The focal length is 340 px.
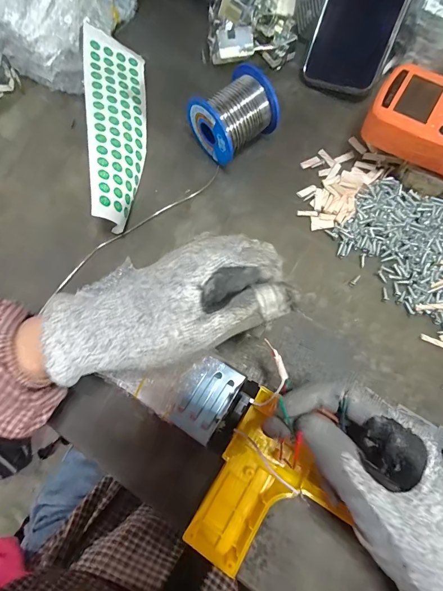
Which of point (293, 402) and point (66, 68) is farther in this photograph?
point (66, 68)

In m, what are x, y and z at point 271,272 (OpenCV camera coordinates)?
(0.030, -0.014, 0.204)

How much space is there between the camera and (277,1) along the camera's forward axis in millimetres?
336

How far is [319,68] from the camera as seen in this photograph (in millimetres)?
355

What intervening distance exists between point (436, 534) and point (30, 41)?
481mm

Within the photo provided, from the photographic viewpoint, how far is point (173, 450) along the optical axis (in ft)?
0.892

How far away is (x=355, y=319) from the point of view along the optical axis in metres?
0.301

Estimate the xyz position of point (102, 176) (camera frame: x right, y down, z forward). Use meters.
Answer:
(-0.101, -0.101, 0.289)

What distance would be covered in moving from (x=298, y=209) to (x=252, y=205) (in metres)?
0.045

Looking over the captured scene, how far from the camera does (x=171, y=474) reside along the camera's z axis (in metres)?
0.272

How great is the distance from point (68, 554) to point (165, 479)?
194 mm

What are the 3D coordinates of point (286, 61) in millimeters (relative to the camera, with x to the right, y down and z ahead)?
(72, -256, 371)

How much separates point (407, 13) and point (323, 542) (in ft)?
1.527

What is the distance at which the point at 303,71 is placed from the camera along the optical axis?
1.185 feet

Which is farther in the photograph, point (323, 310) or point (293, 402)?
point (323, 310)

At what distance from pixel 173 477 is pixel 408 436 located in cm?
18.0

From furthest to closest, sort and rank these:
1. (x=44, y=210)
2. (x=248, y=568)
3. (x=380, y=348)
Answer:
(x=44, y=210), (x=380, y=348), (x=248, y=568)

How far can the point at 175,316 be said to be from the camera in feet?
0.603

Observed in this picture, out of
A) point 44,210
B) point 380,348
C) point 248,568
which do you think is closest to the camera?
point 248,568

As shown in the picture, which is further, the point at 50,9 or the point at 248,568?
the point at 50,9

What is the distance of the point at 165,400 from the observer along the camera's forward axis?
0.819ft

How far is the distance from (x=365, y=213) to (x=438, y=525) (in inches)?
9.69

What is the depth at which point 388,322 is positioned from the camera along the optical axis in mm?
299
